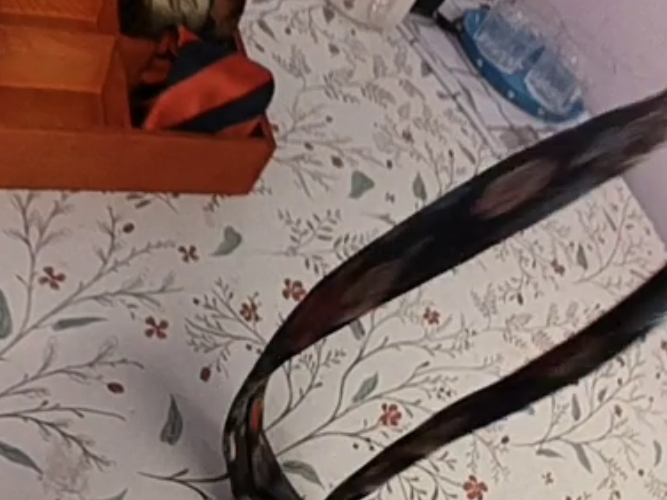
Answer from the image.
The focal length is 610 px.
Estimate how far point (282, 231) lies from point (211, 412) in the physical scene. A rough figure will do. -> Just about 14 cm.
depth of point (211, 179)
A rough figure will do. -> About 37 cm from the camera.
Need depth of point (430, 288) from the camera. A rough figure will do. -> Point (430, 288) sits about 43 cm away.
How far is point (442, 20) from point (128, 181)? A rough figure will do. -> I get 49 cm.
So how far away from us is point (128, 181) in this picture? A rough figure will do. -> 34 cm.
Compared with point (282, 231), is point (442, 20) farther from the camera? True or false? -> true
